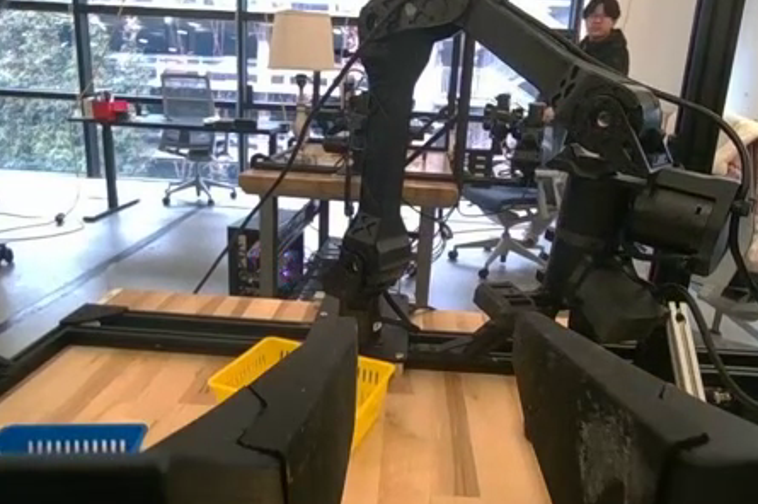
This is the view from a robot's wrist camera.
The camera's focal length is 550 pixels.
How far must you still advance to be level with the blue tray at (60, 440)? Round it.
0.25 m
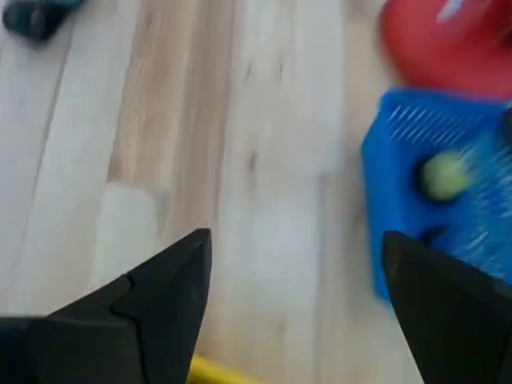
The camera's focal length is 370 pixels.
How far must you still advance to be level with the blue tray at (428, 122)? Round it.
0.18 m
